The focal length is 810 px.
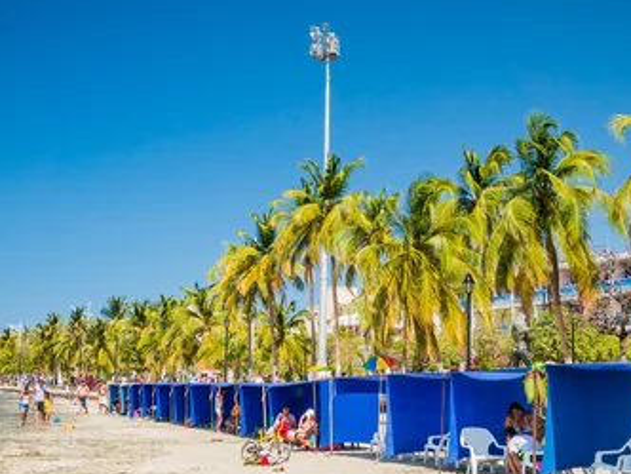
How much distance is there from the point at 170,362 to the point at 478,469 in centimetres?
4954

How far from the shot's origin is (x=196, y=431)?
33.1 meters

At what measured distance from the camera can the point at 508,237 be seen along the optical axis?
86.8 feet

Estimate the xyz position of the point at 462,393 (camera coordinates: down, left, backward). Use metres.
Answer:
(3.17, -2.99, -16.31)

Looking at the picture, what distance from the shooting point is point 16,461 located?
20.4 metres

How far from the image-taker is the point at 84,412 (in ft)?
183

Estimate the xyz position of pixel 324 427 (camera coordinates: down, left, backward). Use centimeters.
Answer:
(525, -24, -2208)

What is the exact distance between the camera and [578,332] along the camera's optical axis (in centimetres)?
4722

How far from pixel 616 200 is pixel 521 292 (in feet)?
22.6

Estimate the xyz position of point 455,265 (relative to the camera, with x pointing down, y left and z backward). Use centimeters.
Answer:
(99, -475, -2754)

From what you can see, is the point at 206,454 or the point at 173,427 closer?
the point at 206,454

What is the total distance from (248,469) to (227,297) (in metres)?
24.5

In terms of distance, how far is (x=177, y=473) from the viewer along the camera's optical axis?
16931 mm

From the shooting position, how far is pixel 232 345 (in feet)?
200

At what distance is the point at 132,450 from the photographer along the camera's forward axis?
921 inches

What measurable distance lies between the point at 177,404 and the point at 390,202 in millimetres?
16326

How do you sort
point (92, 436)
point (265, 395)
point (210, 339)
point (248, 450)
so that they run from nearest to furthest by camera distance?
point (248, 450) → point (265, 395) → point (92, 436) → point (210, 339)

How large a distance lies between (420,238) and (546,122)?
5855mm

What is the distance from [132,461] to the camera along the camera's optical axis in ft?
64.9

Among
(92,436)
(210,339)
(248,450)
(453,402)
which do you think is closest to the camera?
(453,402)

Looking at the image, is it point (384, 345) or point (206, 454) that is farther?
point (384, 345)

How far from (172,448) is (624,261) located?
40.7 metres
